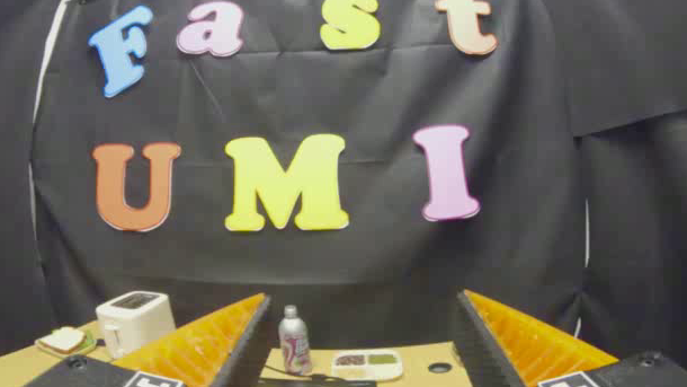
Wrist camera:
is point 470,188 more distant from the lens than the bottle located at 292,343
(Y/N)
Y.
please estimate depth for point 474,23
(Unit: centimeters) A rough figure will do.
Approx. 106 cm.
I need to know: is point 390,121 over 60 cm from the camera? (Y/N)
Y.
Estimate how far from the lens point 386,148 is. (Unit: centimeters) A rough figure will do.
Approx. 106 cm.
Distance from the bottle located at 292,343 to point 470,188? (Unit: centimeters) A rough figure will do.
Approx. 68 cm.
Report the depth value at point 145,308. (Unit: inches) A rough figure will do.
Approx. 30 in.
